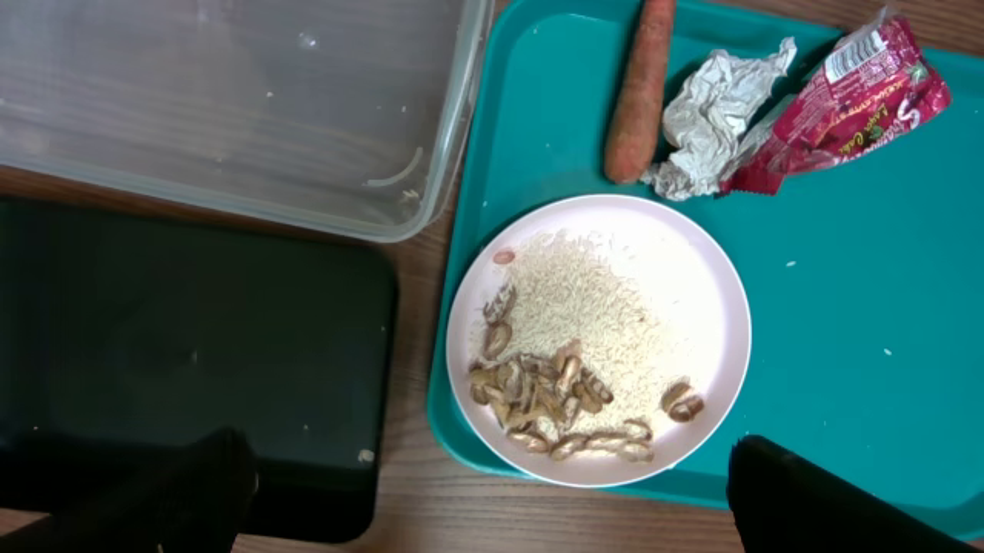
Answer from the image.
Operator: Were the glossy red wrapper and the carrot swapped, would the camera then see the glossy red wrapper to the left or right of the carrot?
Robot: Left
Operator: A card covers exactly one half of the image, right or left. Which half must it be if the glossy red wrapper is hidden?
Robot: Right
